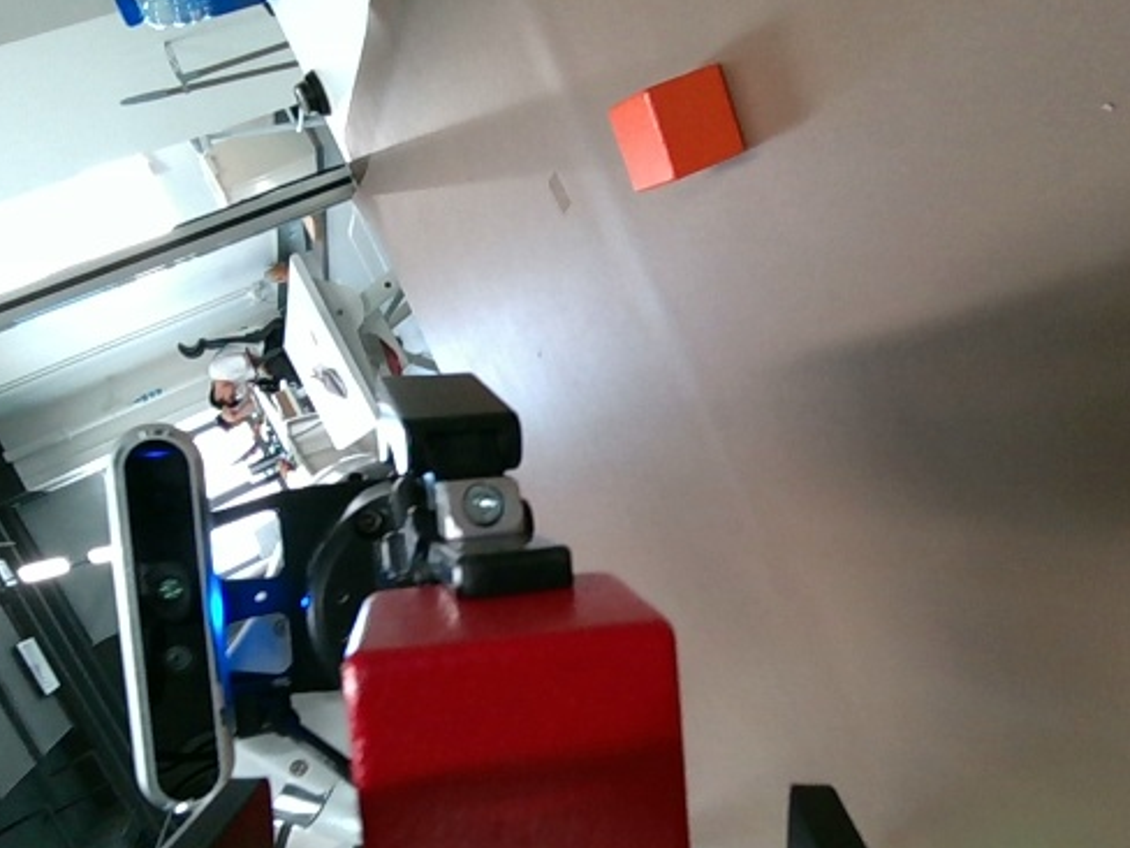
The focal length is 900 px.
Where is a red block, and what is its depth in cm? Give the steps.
Position in the image: (517, 761)
Endpoints: (357, 784), (681, 749)
Apparent size = sqrt((681 - 357)^2 + (784 - 749)^2) = 326 px
True size: about 7.5 cm
Distance = focal length * true size / apparent size = 900 * 7.5 / 326 = 20.7 cm
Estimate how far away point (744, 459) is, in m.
0.654
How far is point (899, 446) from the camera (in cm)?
49.3
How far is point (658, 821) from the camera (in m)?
0.213
